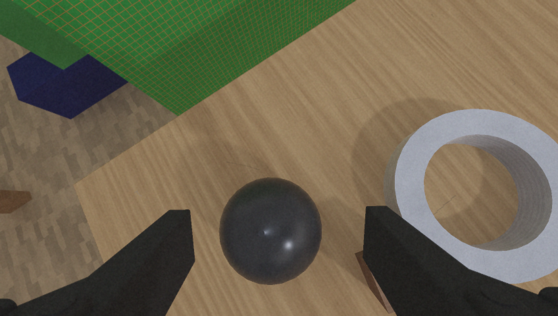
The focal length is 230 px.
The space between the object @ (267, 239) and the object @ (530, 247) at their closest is 5.4 centimetres.
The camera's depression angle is 77°.
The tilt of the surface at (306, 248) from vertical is 40°.
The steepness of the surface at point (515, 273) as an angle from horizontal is 0°.
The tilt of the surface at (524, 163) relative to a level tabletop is 90°.
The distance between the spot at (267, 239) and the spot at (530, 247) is 16.3 centimetres.
